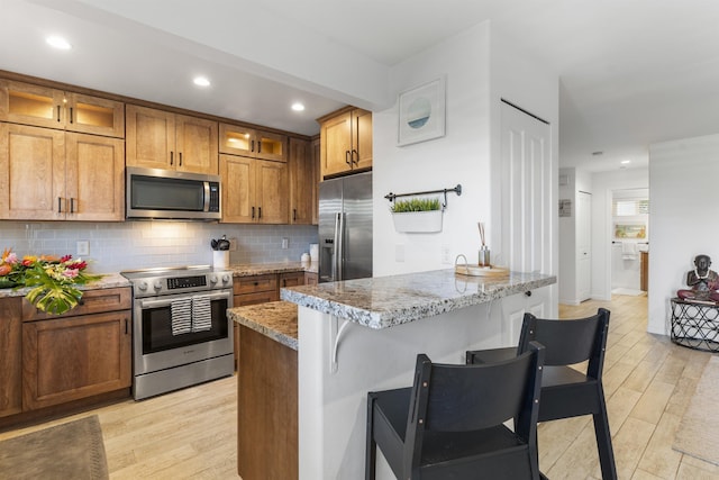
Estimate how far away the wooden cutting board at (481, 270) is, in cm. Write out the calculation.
Edge pixels: (454, 269), (509, 273)
True span ≈ 25.8 cm
Span in the image = √((509 - 454)² + (273 - 269)²) = 55 px
Focal length ≈ 360 px
Distance from the camera = focal length · true span / span in the image = 360 · 25.8 / 55 = 168.9 cm
